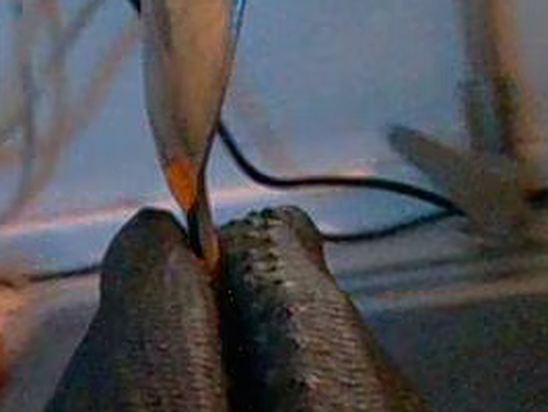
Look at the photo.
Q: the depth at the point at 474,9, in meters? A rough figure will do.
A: Approx. 0.42 meters.
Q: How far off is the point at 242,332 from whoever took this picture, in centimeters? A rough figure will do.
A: Approx. 8 centimeters.
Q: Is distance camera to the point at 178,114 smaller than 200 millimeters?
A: Yes.
